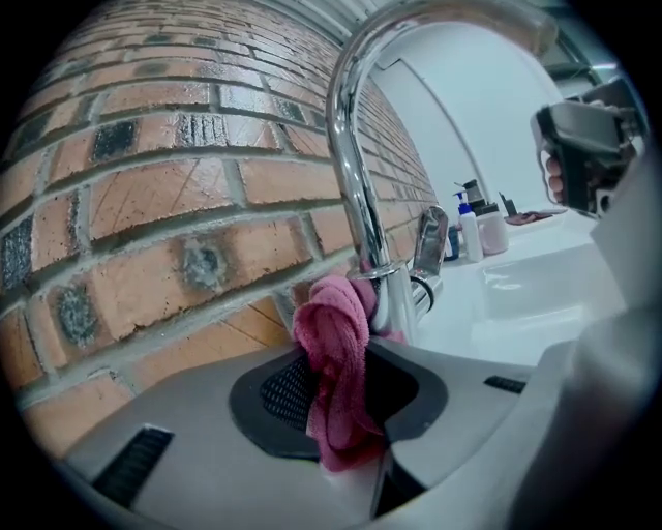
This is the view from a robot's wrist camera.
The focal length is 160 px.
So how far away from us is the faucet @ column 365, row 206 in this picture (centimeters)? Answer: 9.4cm
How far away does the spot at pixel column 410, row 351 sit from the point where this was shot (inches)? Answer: 3.0in
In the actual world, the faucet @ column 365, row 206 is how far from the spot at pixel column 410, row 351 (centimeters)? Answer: 9.0cm
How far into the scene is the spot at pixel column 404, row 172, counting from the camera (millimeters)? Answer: 506mm
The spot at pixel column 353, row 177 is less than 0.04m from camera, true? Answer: No
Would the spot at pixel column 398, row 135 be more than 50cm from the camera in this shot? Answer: Yes
